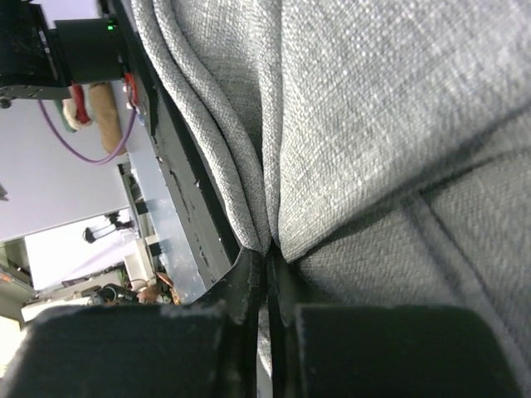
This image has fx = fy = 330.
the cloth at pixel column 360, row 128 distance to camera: 90 mm
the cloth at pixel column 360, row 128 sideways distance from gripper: right: 27 mm
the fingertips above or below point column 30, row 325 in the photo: above
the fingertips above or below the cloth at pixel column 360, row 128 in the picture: below
